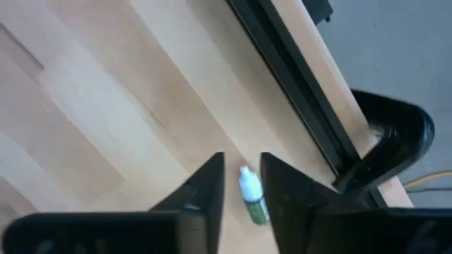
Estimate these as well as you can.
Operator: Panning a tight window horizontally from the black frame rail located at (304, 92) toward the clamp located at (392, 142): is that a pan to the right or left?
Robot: right
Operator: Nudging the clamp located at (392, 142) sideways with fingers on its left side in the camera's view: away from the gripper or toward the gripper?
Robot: away from the gripper
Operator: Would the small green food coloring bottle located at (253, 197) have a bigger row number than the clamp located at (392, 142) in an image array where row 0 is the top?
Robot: yes
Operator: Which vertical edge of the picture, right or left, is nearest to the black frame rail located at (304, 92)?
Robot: right
